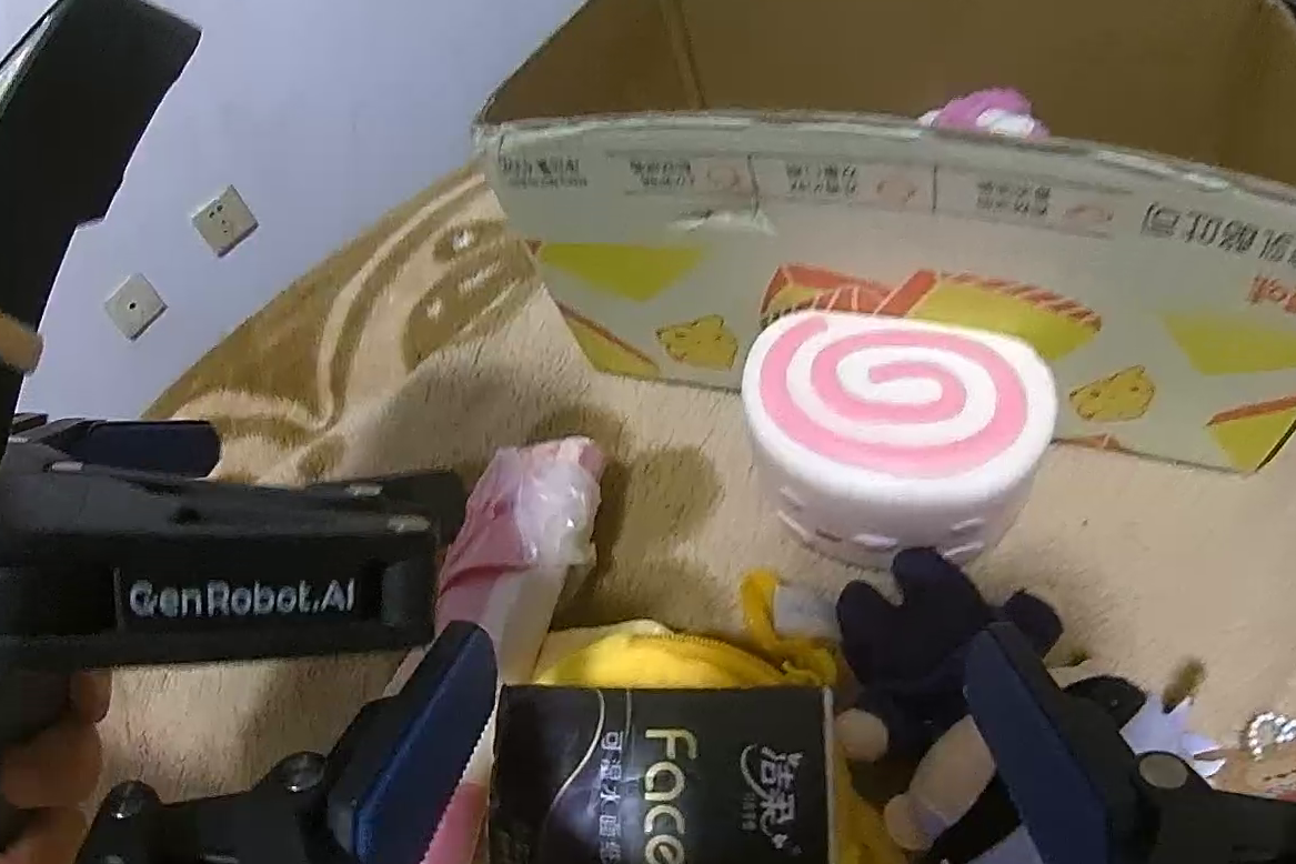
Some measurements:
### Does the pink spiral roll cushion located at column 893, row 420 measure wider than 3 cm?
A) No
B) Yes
B

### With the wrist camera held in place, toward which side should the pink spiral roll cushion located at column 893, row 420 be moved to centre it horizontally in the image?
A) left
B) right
A

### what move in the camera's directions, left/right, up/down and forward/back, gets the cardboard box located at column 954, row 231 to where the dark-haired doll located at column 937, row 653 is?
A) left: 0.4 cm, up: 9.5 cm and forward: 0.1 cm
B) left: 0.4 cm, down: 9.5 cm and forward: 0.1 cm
B

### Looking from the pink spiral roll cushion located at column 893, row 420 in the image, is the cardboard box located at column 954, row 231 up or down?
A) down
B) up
B

